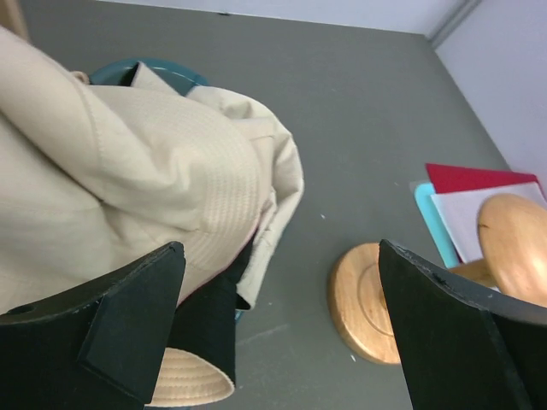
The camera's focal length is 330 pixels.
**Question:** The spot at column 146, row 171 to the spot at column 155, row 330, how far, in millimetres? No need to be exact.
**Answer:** 143 mm or so.

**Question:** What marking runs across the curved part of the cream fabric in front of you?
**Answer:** Closely spaced, curved rows of stitching

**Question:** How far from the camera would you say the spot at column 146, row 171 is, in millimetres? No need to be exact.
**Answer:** It's roughly 231 mm from the lens.

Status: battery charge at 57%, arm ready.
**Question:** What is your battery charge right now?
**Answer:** 57%

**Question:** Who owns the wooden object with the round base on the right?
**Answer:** I can't tell who owns it from a photo.

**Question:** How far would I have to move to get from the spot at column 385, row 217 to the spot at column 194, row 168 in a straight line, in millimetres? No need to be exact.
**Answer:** That's roughly 351 mm.

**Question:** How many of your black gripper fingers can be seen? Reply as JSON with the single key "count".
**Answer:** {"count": 2}

